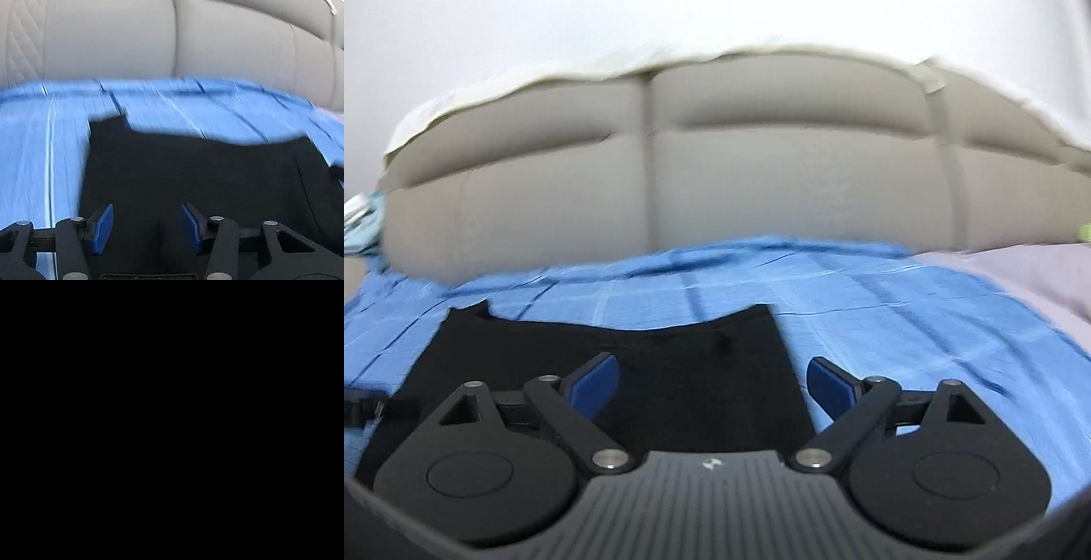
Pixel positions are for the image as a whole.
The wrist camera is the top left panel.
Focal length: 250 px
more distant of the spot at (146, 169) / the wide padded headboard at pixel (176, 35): wide padded headboard at pixel (176, 35)
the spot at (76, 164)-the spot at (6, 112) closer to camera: spot at (76, 164)
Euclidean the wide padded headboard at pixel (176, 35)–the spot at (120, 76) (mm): 172
